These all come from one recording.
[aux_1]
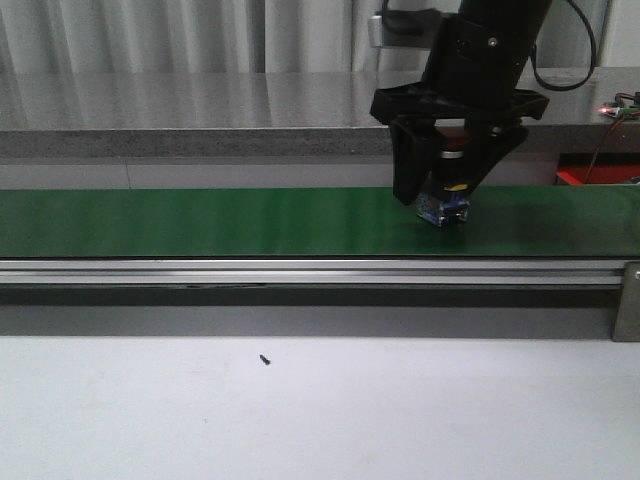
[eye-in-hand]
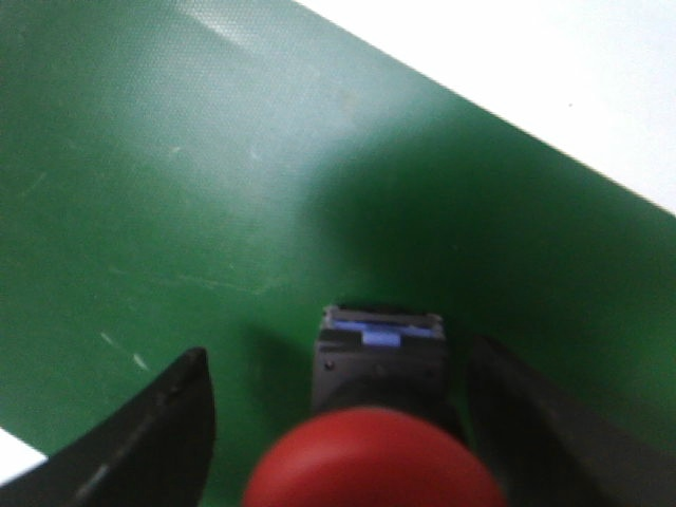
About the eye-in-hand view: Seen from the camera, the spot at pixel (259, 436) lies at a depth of 149 mm.
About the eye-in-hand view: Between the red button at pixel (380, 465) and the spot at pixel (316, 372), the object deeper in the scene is the spot at pixel (316, 372).
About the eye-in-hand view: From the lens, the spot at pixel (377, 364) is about 111 mm away.
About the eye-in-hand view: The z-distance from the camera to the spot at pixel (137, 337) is 150 mm.
